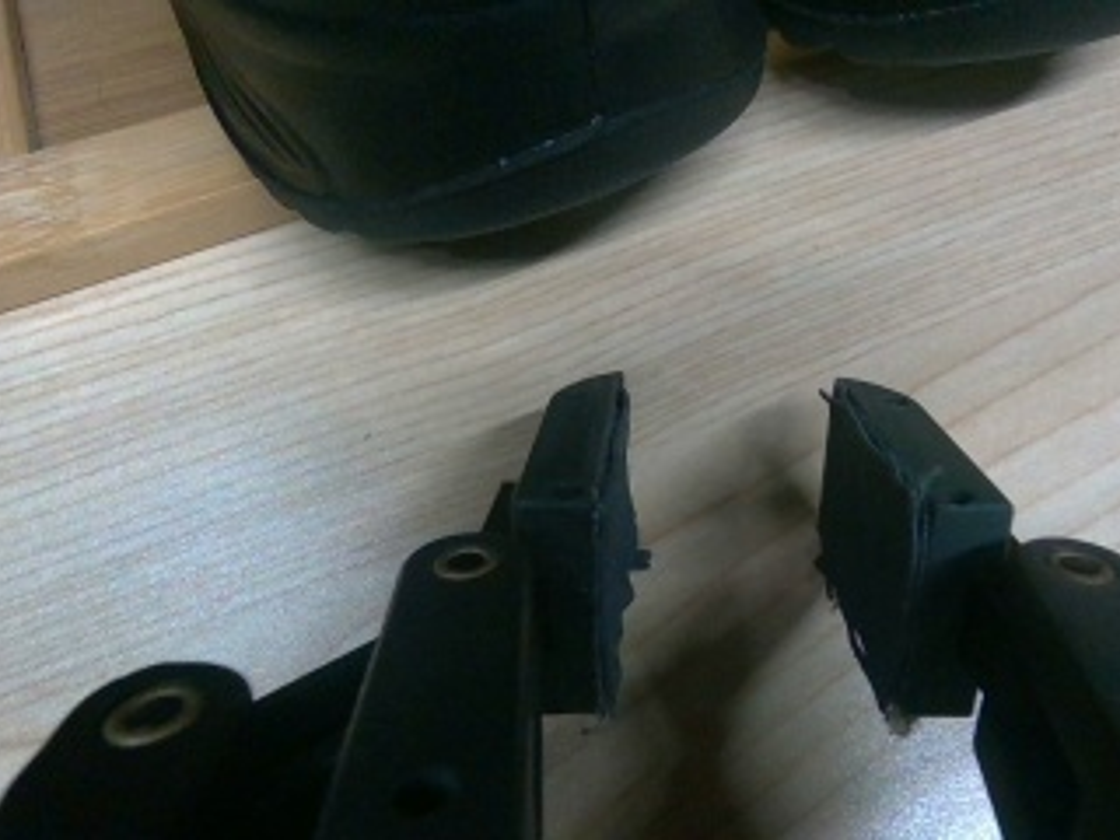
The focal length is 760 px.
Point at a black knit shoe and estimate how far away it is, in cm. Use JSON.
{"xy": [432, 117], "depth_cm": 8.8}
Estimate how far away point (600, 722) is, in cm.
9.9
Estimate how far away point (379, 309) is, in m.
0.122
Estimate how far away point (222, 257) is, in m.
0.125
